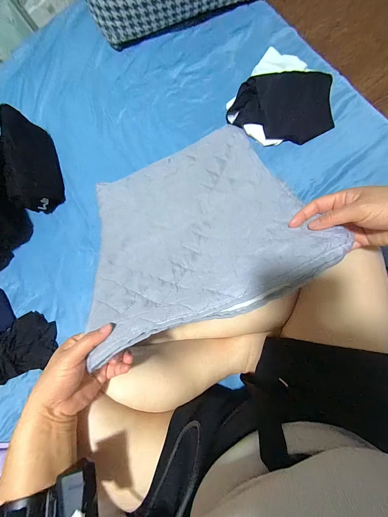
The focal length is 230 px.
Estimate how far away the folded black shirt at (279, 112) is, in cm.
49.1
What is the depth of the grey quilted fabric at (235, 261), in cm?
41.3
